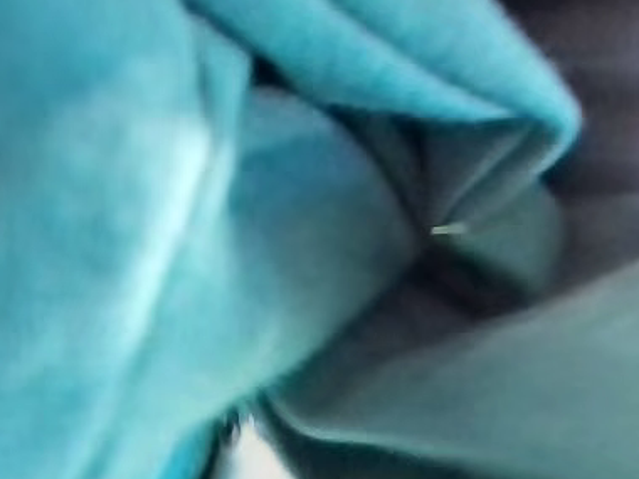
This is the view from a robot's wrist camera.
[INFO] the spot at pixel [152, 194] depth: 4 cm
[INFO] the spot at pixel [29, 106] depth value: 4 cm
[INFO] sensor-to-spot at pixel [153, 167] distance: 4 cm
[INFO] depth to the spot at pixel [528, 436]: 5 cm
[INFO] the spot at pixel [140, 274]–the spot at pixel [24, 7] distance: 2 cm
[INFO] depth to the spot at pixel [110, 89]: 4 cm
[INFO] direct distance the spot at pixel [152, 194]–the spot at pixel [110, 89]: 1 cm
